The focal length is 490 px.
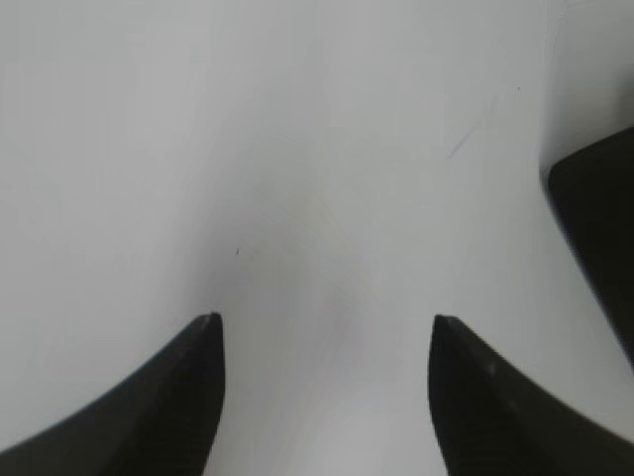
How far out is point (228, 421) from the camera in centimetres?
27.6

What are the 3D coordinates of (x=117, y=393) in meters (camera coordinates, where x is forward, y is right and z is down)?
(0.083, -0.034, 0.029)

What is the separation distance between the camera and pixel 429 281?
0.961ft

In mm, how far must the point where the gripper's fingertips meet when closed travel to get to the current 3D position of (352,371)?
172

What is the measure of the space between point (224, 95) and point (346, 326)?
16.3 centimetres

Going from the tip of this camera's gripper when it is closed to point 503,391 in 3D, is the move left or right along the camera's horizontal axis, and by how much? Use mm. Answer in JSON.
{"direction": "right", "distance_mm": 29}

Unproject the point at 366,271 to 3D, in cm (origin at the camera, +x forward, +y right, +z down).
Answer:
(29.3, 3.0, 3.0)

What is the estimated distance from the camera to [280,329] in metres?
0.286

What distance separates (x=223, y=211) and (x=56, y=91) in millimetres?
131

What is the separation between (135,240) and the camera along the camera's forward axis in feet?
0.961

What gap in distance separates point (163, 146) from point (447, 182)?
0.178 meters

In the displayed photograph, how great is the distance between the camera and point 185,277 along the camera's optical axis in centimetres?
29.0

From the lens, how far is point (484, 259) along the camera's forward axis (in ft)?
0.971

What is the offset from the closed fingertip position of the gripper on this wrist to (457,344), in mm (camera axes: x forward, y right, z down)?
(-21, 26, -7)

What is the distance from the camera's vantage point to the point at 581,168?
280mm

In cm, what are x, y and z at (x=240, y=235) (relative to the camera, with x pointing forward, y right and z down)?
(29.5, -4.7, 0.9)

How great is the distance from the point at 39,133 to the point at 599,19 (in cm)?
36.8

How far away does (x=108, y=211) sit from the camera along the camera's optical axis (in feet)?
0.970

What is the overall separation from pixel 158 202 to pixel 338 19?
0.167 metres

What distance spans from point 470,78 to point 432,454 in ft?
0.751

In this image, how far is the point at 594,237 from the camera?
0.903 ft

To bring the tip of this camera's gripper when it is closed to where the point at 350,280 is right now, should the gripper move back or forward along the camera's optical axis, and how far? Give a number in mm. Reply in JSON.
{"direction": "forward", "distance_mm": 171}
